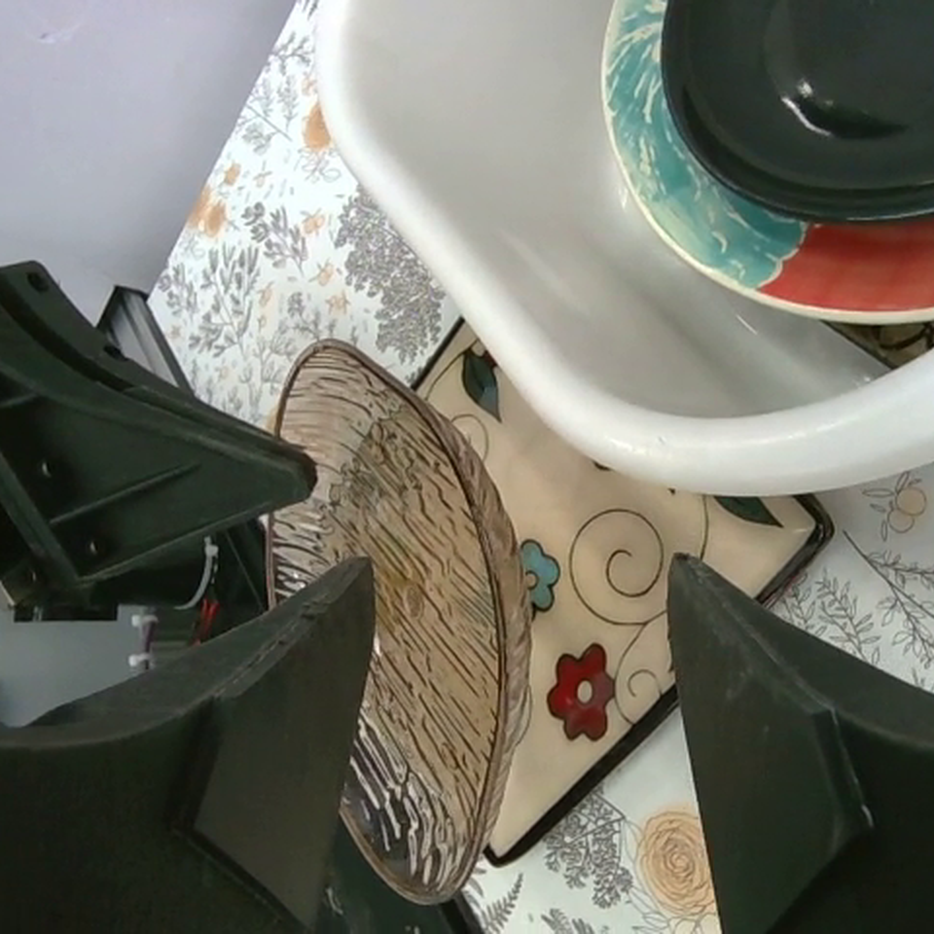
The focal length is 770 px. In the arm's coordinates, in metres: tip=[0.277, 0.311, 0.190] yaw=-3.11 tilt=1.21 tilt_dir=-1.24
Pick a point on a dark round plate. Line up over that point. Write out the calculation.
Dark round plate: pixel (831, 107)
Where the gripper would land: (813, 612)
Gap right in the picture ~ 0.046 m
Gap up in the picture ~ 0.136 m
Picture right, in the arm's axes = (cos(yaw), sin(yaw)) = (cos(-3.11), sin(-3.11)) = (-1.000, -0.032)
Picture up, in the arm's axes = (-sin(yaw), cos(yaw)) = (0.032, -1.000)
Move = gap right * picture right + gap up * picture up = 0.046 * (-1.000, -0.032) + 0.136 * (0.032, -1.000) = (-0.042, -0.137) m
New position = tip + move = (0.277, 0.311) + (-0.042, -0.137) = (0.235, 0.174) m
Distance to move = sqrt((-0.042)**2 + (-0.137)**2) = 0.143 m
Lined up already (within 0.02 m)? 0.143 >= 0.02, so no
